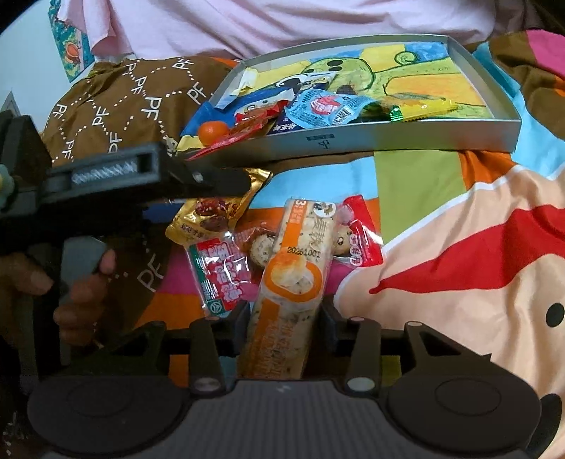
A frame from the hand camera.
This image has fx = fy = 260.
Comparing the shallow grey tray seen at (388, 137) and the long orange-and-white biscuit pack seen at (289, 279), the smaller distance from the camera belongs to the long orange-and-white biscuit pack.
From the camera's viewpoint, the farther of the spot at (213, 131) and the spot at (367, 302) is the spot at (213, 131).
Of the two, the spot at (85, 262) and the spot at (403, 72), the farther is the spot at (403, 72).
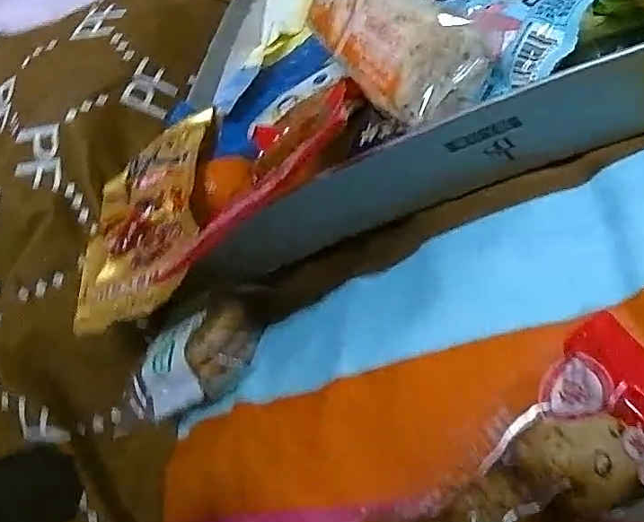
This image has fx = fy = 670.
Comparing the spot at (34, 375) and the spot at (584, 508), the smaller distance from the camera belongs to the spot at (584, 508).
From the camera's viewpoint, the farther of the spot at (119, 137) and the spot at (459, 203) is the spot at (119, 137).
Of the two, the spot at (367, 259) and the spot at (642, 299), the farther is the spot at (367, 259).
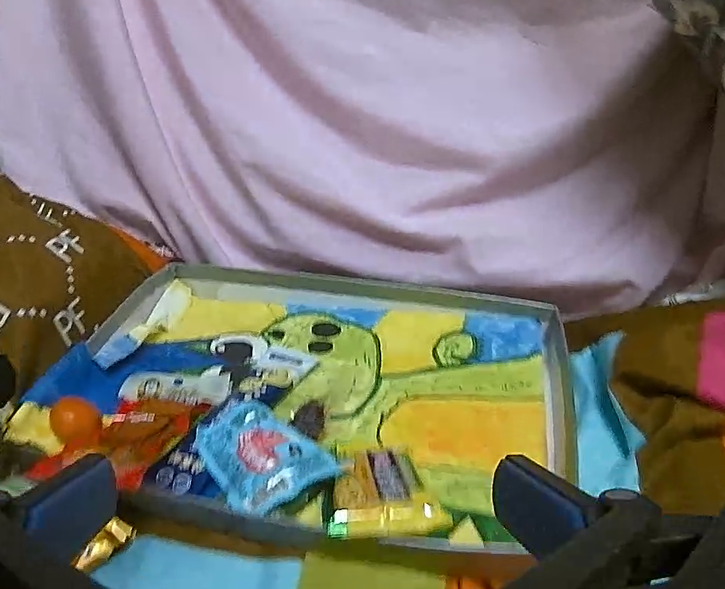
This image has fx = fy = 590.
Of the two, the spot at (71, 1) and the spot at (216, 559), the farther is the spot at (71, 1).
